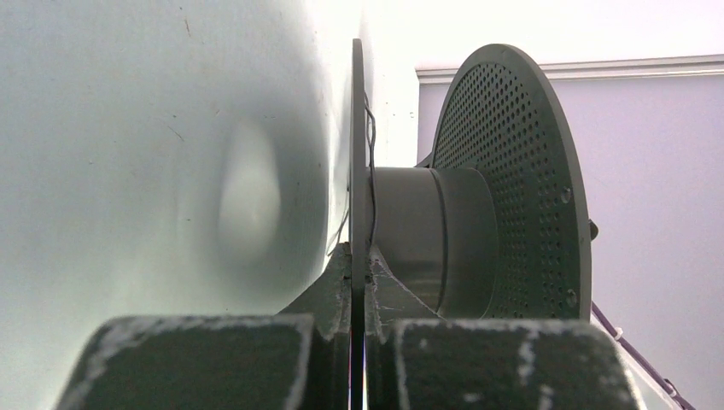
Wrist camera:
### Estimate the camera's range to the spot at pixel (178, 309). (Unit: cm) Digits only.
14.0

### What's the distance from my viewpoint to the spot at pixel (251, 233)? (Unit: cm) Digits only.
18.7

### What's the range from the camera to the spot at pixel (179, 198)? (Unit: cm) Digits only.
13.8

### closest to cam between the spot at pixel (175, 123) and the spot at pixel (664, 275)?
spot at pixel (175, 123)

